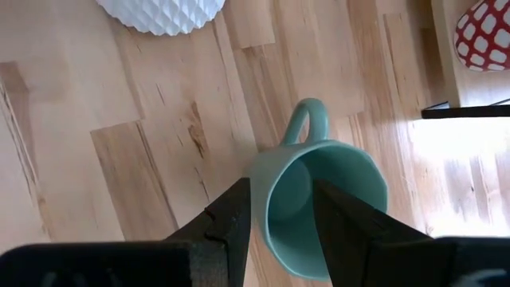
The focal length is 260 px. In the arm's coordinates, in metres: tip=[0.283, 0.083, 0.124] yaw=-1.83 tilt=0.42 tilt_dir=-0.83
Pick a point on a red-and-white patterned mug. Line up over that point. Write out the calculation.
Red-and-white patterned mug: at (482, 33)
Where the gripper would land: (236, 162)
Gap right in the picture ≈ 0.207 m
Gap up in the picture ≈ 0.117 m
Picture right, in the arm's axes = (cos(yaw), sin(yaw)) = (cos(-1.83), sin(-1.83)) = (-0.256, -0.967)
Picture up, in the arm's axes = (-sin(yaw), cos(yaw)) = (0.967, -0.256)
Move = gap right × picture right + gap up × picture up = 0.207 × (-0.256, -0.967) + 0.117 × (0.967, -0.256) = (0.060, -0.230) m
Goal = tip + move = (0.283, 0.083) + (0.060, -0.230) = (0.343, -0.147) m
Distance to move = √(0.060² + (-0.230)²) = 0.238 m
Lined up to begin with (within 0.02 m)? 0.238 ≥ 0.02, so no
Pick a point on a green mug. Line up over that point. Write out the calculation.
Green mug: at (291, 195)
Where the gripper would land: (236, 162)
Gap right in the picture ≈ 0.052 m
Gap up in the picture ≈ -0.032 m
Picture right, in the arm's axes = (cos(yaw), sin(yaw)) = (cos(-1.83), sin(-1.83)) = (-0.256, -0.967)
Picture up, in the arm's axes = (-sin(yaw), cos(yaw)) = (0.967, -0.256)
Move = gap right × picture right + gap up × picture up = 0.052 × (-0.256, -0.967) + (-0.032) × (0.967, -0.256) = (-0.044, -0.042) m
Goal = tip + move = (0.283, 0.083) + (-0.044, -0.042) = (0.239, 0.041) m
Distance to move = √((-0.044)² + (-0.042)²) = 0.061 m
Lined up to begin with (within 0.02 m)? 0.061 ≥ 0.02, so no
